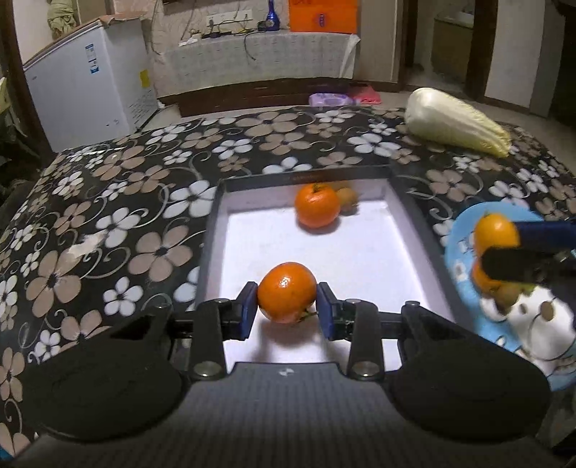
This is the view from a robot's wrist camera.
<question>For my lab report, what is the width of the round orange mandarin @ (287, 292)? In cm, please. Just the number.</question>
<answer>3.7</answer>
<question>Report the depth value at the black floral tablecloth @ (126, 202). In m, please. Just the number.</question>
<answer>0.312</answer>
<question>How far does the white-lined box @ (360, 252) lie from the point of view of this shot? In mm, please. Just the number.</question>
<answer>235</answer>
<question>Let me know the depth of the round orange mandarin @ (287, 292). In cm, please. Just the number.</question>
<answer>14.2</answer>
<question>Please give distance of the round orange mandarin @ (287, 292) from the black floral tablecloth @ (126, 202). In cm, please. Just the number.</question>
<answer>28.2</answer>
